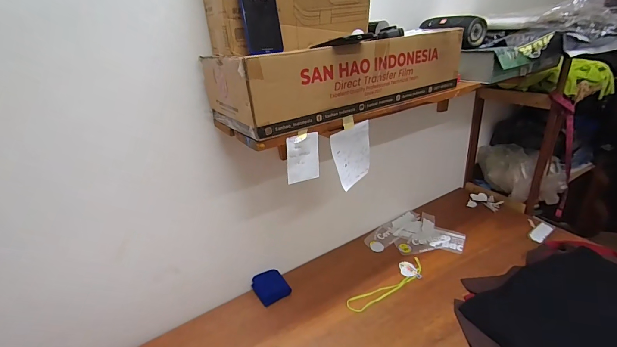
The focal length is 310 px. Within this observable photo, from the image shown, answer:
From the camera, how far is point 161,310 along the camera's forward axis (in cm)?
97.5

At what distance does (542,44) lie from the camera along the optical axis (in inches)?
33.26

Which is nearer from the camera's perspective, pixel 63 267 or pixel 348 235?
pixel 63 267

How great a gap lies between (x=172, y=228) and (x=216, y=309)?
1.100 feet

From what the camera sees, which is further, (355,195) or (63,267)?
(355,195)

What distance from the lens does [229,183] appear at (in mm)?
1053

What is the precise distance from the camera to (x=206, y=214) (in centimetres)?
102.9

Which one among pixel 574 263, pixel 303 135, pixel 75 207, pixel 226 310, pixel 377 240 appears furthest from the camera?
pixel 377 240

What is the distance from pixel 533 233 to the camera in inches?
50.80

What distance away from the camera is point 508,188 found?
4.734 feet

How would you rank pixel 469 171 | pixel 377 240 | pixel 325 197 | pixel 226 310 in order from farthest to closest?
pixel 469 171
pixel 377 240
pixel 325 197
pixel 226 310

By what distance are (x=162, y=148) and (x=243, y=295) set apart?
0.596 m

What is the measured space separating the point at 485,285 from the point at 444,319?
0.757ft

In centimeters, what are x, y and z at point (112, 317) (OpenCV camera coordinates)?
(-57.3, 41.9, 90.4)

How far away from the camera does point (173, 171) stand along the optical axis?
0.936 meters

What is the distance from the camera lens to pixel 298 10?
684 mm

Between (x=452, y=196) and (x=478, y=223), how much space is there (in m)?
0.236

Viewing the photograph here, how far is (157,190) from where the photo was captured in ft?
3.020

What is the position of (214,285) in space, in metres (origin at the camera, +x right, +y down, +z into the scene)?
(-0.325, 0.385, 1.067)

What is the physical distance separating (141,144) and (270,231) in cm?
53.4

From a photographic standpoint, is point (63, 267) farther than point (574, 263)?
No

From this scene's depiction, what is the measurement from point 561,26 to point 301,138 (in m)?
0.768

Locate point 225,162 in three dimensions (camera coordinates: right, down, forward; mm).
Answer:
(-274, -35, 1026)
